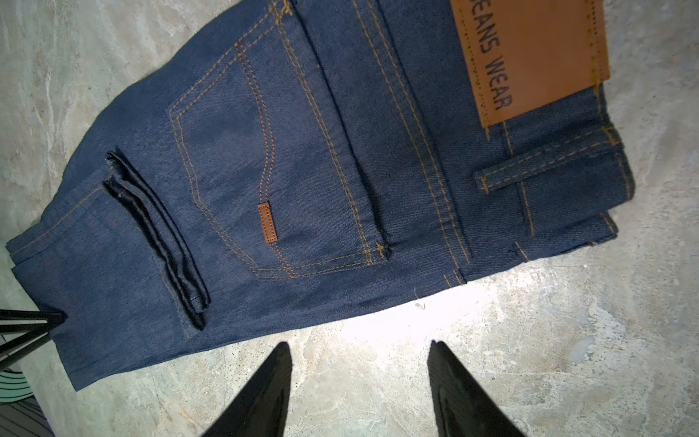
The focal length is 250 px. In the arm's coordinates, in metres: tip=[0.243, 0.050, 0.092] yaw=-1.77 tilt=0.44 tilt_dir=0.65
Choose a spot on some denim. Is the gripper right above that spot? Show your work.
Denim: pixel (309, 108)
Going straight down, the gripper lands at: (392, 277)
Error right in the picture ≈ -0.059 m
Error up in the picture ≈ 0.103 m
Picture right, in the arm's axes = (cos(yaw), sin(yaw)) = (cos(-1.77), sin(-1.77)) = (-0.198, -0.980)
Picture up, in the arm's axes = (-sin(yaw), cos(yaw)) = (0.980, -0.198)
Move = error right × picture right + error up × picture up = -0.059 × (-0.198, -0.980) + 0.103 × (0.980, -0.198) = (0.113, 0.037) m
Goal = tip + move = (0.243, 0.050) + (0.113, 0.037) = (0.356, 0.087) m
Distance to move = √(0.113² + 0.037²) = 0.119 m
Lined up (within 0.02 m)? 0.119 ≥ 0.02, so no
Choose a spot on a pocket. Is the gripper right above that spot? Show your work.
Pocket: pixel (277, 190)
Going straight down, the gripper lands at: (392, 277)
Error right in the picture ≈ -0.090 m
Error up in the picture ≈ 0.052 m
Picture right, in the arm's axes = (cos(yaw), sin(yaw)) = (cos(-1.77), sin(-1.77)) = (-0.198, -0.980)
Picture up, in the arm's axes = (-sin(yaw), cos(yaw)) = (0.980, -0.198)
Move = error right × picture right + error up × picture up = -0.090 × (-0.198, -0.980) + 0.052 × (0.980, -0.198) = (0.069, 0.078) m
Goal = tip + move = (0.243, 0.050) + (0.069, 0.078) = (0.312, 0.128) m
Distance to move = √(0.069² + 0.078²) = 0.104 m
Lined up (within 0.02 m)? 0.104 ≥ 0.02, so no
